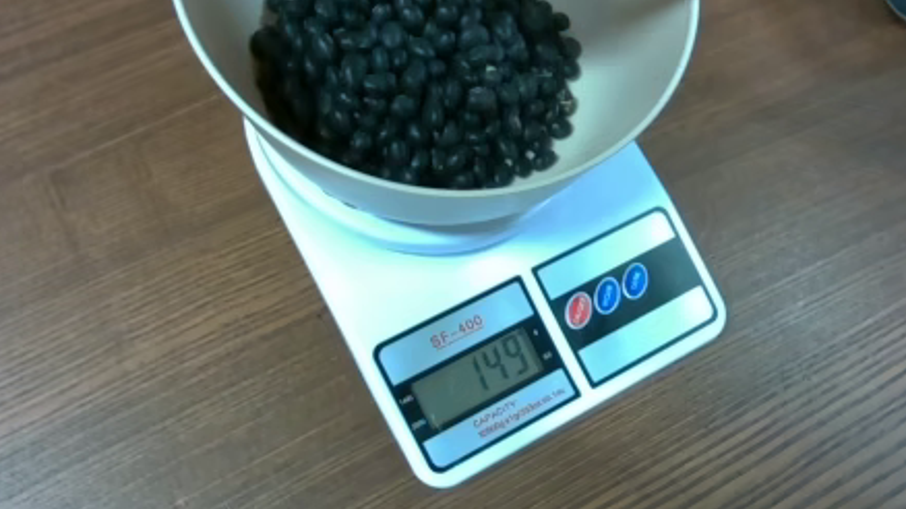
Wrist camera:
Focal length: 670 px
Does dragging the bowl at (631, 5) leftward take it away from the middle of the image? no
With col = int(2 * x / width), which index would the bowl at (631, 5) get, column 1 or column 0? column 1
